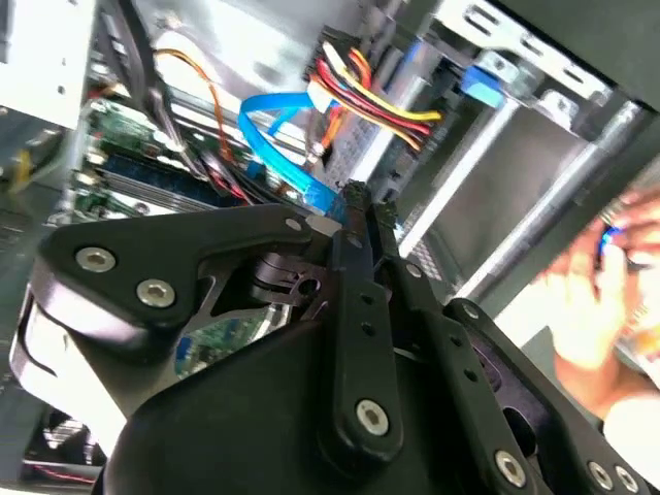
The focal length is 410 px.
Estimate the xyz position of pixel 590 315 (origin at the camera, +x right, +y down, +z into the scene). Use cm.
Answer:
(26.7, 7.1, 41.3)

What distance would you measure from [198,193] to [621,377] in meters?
0.680

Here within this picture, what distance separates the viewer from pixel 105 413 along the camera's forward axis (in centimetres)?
6.5

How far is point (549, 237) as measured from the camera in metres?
0.192

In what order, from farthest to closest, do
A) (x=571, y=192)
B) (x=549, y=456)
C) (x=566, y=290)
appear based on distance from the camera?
(x=566, y=290), (x=571, y=192), (x=549, y=456)

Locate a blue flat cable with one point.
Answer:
(267, 151)

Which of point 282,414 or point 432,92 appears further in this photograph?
point 432,92

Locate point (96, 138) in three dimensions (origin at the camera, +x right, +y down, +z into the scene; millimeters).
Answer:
(-167, -77, 293)

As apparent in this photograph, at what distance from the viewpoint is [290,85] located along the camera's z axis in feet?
0.991

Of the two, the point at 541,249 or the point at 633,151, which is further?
the point at 541,249

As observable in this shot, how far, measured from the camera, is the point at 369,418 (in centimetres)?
6.3

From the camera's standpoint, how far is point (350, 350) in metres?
0.074

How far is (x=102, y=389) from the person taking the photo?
0.064 meters

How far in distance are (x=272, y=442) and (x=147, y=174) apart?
27.7cm

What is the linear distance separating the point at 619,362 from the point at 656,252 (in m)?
0.340

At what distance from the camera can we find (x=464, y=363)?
85 mm

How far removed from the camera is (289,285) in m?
0.112

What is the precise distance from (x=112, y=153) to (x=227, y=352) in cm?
24.4
